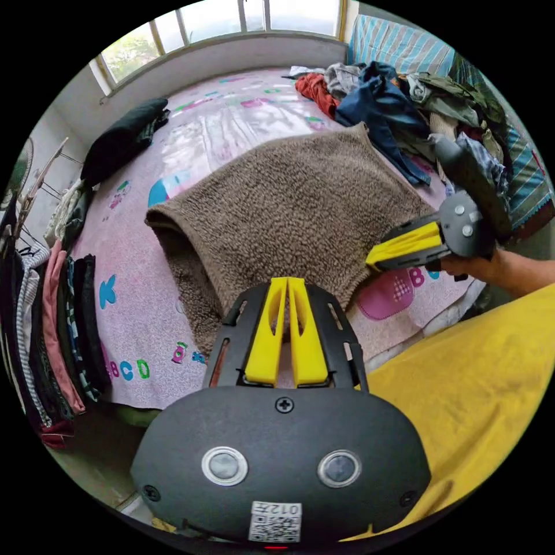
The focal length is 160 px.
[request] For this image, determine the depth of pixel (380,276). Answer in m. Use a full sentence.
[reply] Pixel (380,276) lies at roughly 0.268 meters from the camera.
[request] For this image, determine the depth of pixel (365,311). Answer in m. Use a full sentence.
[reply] Pixel (365,311) lies at roughly 0.263 meters from the camera.
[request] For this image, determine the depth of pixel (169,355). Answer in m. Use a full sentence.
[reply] Pixel (169,355) lies at roughly 0.253 meters from the camera.
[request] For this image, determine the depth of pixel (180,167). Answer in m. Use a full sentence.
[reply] Pixel (180,167) lies at roughly 0.349 meters from the camera.
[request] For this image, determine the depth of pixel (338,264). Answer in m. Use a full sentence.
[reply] Pixel (338,264) lies at roughly 0.233 meters from the camera.
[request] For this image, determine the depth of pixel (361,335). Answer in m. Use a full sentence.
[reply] Pixel (361,335) lies at roughly 0.254 meters from the camera.
